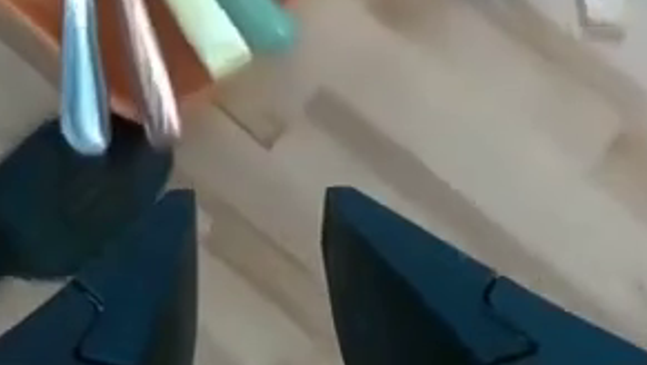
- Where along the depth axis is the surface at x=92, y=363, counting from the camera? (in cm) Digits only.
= 5.9
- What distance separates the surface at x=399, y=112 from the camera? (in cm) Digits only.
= 37.3
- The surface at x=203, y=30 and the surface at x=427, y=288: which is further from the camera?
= surface at x=203, y=30
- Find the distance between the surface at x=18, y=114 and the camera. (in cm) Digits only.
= 34.4
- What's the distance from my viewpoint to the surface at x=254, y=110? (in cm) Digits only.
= 36.2
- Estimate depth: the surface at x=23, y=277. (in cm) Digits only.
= 32.1
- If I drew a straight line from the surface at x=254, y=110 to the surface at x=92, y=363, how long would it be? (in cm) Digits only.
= 30.8
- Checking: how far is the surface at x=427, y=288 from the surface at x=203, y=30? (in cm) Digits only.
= 21.6
